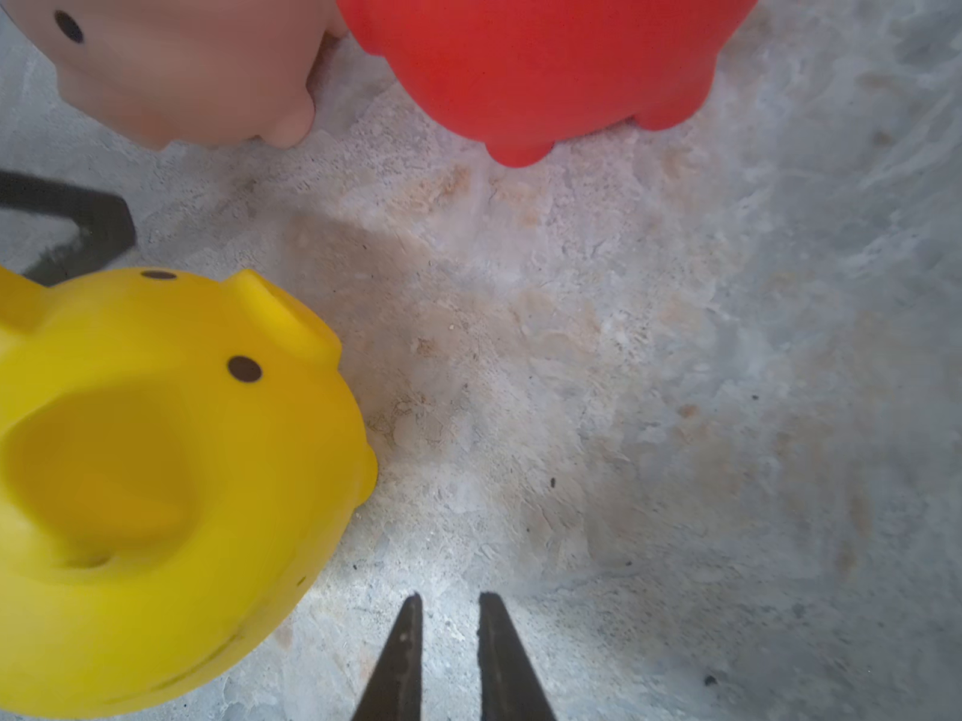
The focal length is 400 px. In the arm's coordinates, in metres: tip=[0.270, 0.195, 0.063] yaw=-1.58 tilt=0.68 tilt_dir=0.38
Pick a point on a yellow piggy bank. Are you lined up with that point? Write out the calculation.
Yellow piggy bank: at (141, 471)
Going straight down, the gripper lands at: (497, 557)
Error right in the picture ≈ -0.050 m
Error up in the picture ≈ 0.031 m
Picture right, in the arm's axes = (cos(yaw), sin(yaw)) = (cos(-1.58), sin(-1.58)) = (-0.009, -1.000)
Picture up, in the arm's axes = (-sin(yaw), cos(yaw)) = (1.000, -0.009)
Move = error right × picture right + error up × picture up = -0.050 × (-0.009, -1.000) + 0.031 × (1.000, -0.009) = (0.031, 0.050) m
New position = tip + move = (0.270, 0.195) + (0.031, 0.050) = (0.301, 0.245) m
Length of the move = √(0.031² + 0.050²) = 0.059 m
Lined up (within 0.02 m)? 0.059 ≥ 0.02, so no
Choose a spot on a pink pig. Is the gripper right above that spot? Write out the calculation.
Pink pig: at (193, 71)
Going straight down, the gripper lands at: (497, 557)
Error right in the picture ≈ -0.090 m
Error up in the picture ≈ 0.155 m
Picture right, in the arm's axes = (cos(yaw), sin(yaw)) = (cos(-1.58), sin(-1.58)) = (-0.009, -1.000)
Picture up, in the arm's axes = (-sin(yaw), cos(yaw)) = (1.000, -0.009)
Move = error right × picture right + error up × picture up = -0.090 × (-0.009, -1.000) + 0.155 × (1.000, -0.009) = (0.156, 0.089) m
New position = tip + move = (0.270, 0.195) + (0.156, 0.089) = (0.426, 0.284) m
Length of the move = √(0.156² + 0.089²) = 0.180 m
Lined up (within 0.02 m)? 0.180 ≥ 0.02, so no
